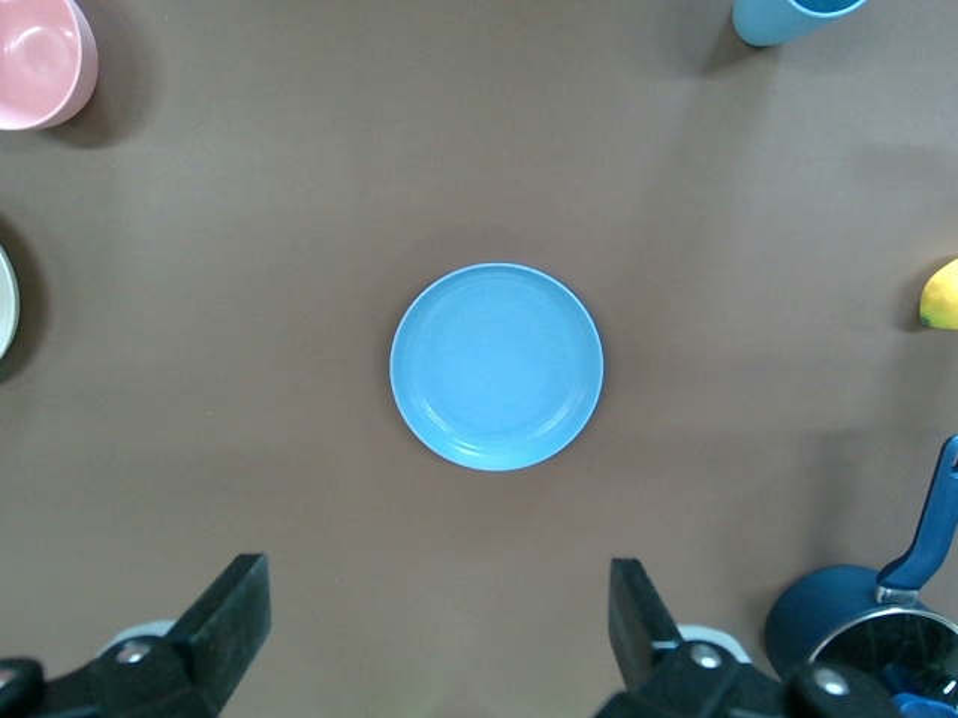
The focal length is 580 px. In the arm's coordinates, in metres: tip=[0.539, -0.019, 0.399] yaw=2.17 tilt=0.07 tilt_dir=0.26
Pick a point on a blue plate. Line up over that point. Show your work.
Blue plate: pixel (497, 347)
Spot straight below the gripper: (476, 348)
Offset right in the image ≈ 0.019 m
Offset up in the image ≈ 0.000 m
Image right, in the arm's axes = (cos(yaw), sin(yaw)) = (cos(2.17), sin(2.17)) = (-0.564, 0.826)
Image up, in the arm's axes = (-sin(yaw), cos(yaw)) = (-0.826, -0.564)
Move = offset right × image right + offset up × image up = 0.019 × (-0.564, 0.826) + 0.000 × (-0.826, -0.564) = (-0.011, 0.016) m
Target = tip + move = (0.539, -0.019) + (-0.011, 0.016) = (0.528, -0.003) m
Distance to move = √((-0.011)² + 0.016²) = 0.019 m
Lined up already (within 0.02 m)? 0.019 < 0.02, so yes
